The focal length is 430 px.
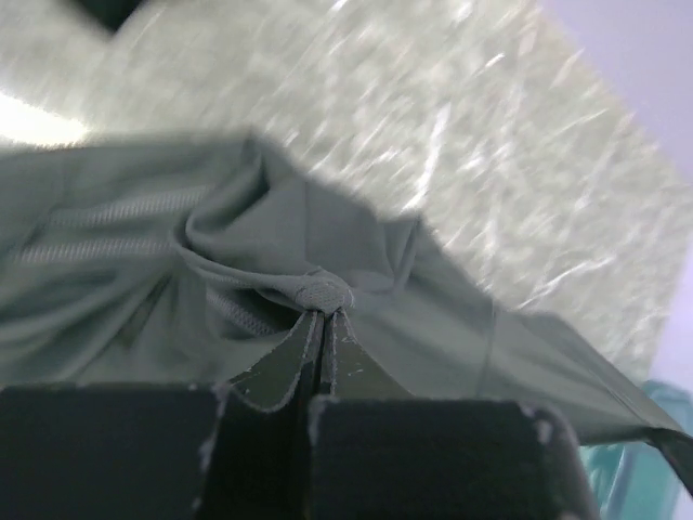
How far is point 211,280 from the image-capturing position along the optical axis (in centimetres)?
26.4

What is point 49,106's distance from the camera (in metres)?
0.257

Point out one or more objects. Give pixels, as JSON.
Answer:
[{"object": "t-shirt", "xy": [324, 289]}]

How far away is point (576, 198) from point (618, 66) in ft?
0.551

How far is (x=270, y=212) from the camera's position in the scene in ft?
0.976

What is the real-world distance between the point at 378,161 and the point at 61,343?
282 millimetres

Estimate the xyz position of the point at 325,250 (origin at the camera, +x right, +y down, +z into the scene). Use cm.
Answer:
(-1.5, -0.9, 32.9)

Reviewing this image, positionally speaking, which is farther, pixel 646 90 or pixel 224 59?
pixel 646 90

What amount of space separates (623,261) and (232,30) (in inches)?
25.11

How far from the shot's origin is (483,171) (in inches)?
18.14

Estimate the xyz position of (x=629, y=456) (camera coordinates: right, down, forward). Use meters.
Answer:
(0.499, 0.339, 0.734)

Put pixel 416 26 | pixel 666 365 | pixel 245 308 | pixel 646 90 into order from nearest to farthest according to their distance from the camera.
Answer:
1. pixel 245 308
2. pixel 416 26
3. pixel 646 90
4. pixel 666 365

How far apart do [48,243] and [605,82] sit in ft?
2.123

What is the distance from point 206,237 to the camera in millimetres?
275

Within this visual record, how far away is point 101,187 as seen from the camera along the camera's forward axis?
0.871 feet

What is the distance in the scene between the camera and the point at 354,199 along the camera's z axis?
367 millimetres

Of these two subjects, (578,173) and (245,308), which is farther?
(578,173)

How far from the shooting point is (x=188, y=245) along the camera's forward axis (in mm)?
280
